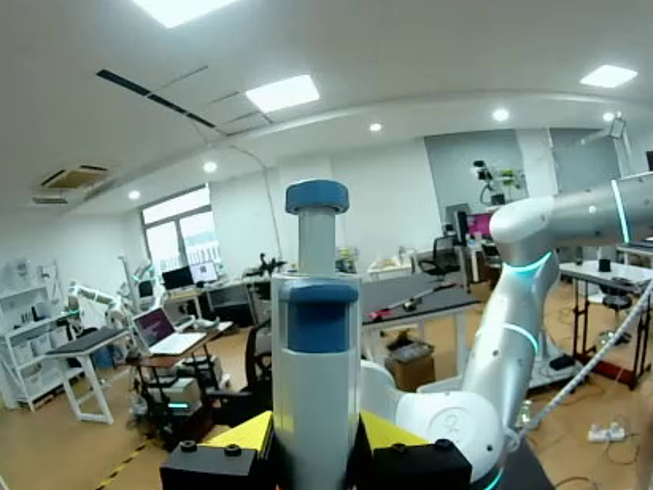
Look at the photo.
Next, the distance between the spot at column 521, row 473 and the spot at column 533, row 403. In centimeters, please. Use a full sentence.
Measured point to point, the spot at column 521, row 473 and the spot at column 533, row 403 are 167.6 cm apart.
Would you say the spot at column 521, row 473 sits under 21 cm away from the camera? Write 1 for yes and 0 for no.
0
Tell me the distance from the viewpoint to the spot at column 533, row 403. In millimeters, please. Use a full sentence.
The camera is separated from the spot at column 533, row 403 by 1713 mm.
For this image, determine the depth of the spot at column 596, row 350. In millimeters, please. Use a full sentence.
The spot at column 596, row 350 has a depth from the camera of 2076 mm.
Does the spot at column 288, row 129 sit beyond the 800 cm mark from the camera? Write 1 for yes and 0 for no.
0
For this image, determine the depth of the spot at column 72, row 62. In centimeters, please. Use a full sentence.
The range from the camera to the spot at column 72, row 62 is 138.4 cm.
